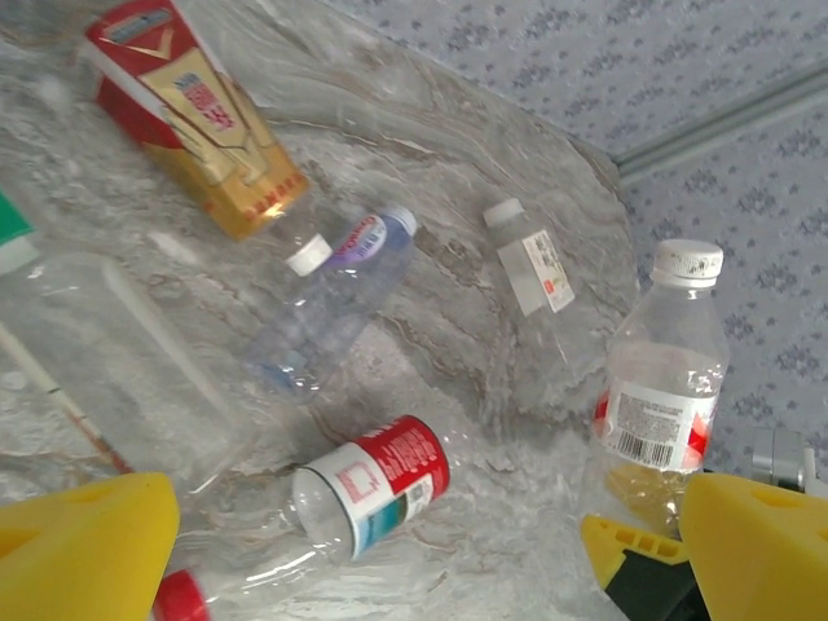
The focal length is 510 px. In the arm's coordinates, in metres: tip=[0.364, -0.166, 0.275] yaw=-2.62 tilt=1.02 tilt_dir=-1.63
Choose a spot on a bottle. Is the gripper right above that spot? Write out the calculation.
Bottle: at (668, 359)
Spot straight below the gripper: (117, 497)
Offset right in the image: about 0.204 m
Offset up in the image: about 0.068 m
Image right, in the arm's axes = (cos(yaw), sin(yaw)) = (cos(-2.62), sin(-2.62)) = (-0.867, -0.498)
Image up, in the arm's axes = (-sin(yaw), cos(yaw)) = (0.498, -0.867)
Move = offset right * image right + offset up * image up = 0.204 * (-0.867, -0.498) + 0.068 * (0.498, -0.867) = (-0.143, -0.161) m
Target = tip + move = (0.364, -0.166) + (-0.143, -0.161) = (0.221, -0.327) m
Length of the move = sqrt((-0.143)^2 + (-0.161)^2) = 0.215 m
Lined up (within 0.02 m)? 0.215 >= 0.02, so no
